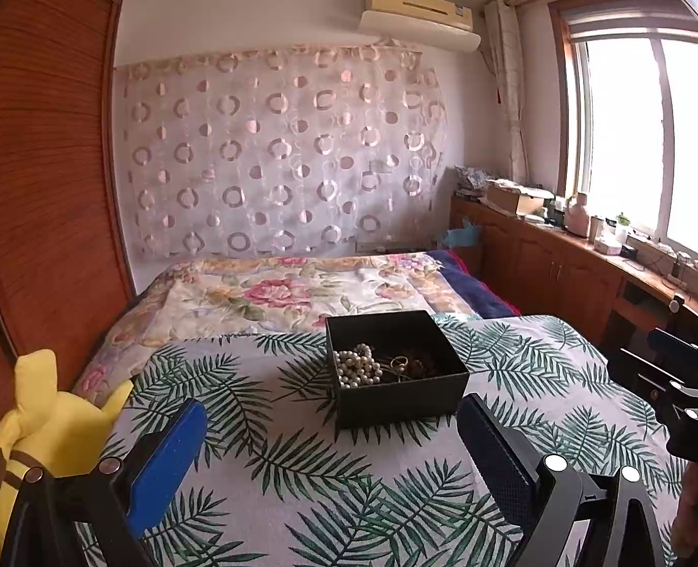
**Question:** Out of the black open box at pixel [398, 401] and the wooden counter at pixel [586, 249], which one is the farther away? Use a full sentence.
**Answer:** Ranking the black open box at pixel [398, 401] and the wooden counter at pixel [586, 249] by depth, the farther comes out as the wooden counter.

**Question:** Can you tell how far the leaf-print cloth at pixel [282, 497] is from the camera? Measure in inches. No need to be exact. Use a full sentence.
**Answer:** In this image, the depth of the leaf-print cloth at pixel [282, 497] is roughly 8 inches.

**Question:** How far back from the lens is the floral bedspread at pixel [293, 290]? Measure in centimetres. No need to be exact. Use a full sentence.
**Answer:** In camera coordinates, the floral bedspread at pixel [293, 290] has a depth of 123 centimetres.

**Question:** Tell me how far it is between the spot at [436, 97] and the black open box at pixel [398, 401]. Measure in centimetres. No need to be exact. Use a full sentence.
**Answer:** The straight-line distance between the spot at [436, 97] and the black open box at pixel [398, 401] is 233 centimetres.

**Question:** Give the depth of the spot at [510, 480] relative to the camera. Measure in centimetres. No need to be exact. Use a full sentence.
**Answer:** The spot at [510, 480] has a depth from the camera of 6 centimetres.

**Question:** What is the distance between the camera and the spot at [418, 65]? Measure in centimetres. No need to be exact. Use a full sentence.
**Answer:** Relative to the camera, the spot at [418, 65] sits at a depth of 183 centimetres.

